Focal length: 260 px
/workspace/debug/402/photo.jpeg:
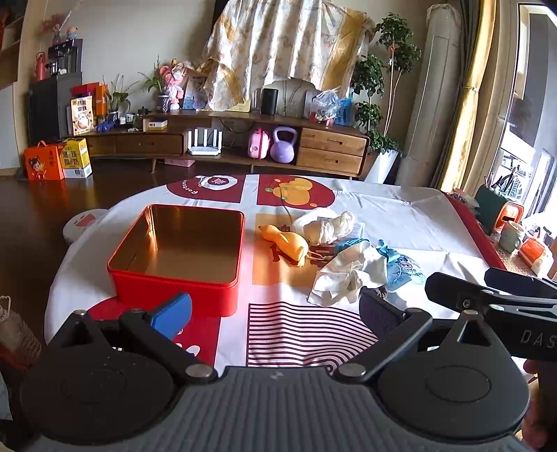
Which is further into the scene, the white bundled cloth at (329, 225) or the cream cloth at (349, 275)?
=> The white bundled cloth
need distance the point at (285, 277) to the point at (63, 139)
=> About 88.4 inches
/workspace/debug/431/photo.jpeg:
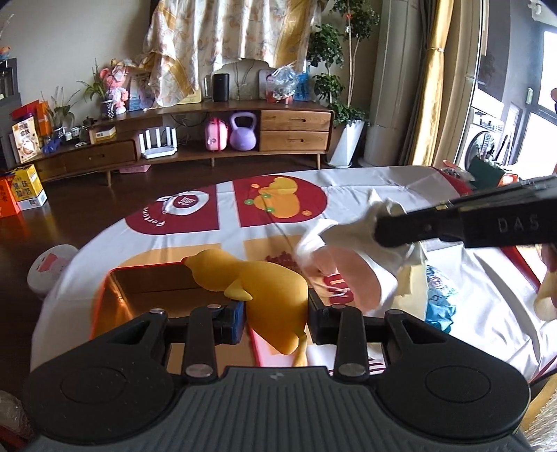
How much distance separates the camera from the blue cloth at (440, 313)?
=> About 11.2 inches
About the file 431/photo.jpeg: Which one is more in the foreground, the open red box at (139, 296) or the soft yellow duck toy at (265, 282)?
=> The soft yellow duck toy
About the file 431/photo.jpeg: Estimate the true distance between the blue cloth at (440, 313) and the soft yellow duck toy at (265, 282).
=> About 11.1 inches
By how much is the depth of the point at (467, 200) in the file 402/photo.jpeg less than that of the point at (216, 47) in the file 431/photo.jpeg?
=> 25.9 inches
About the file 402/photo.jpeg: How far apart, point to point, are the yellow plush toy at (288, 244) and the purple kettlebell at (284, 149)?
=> About 58.9 inches
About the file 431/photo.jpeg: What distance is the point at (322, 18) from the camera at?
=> About 55.8 inches
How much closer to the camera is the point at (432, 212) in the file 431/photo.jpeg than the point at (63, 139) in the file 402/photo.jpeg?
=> 55.0 inches
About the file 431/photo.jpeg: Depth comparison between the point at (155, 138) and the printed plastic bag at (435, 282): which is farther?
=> The point at (155, 138)
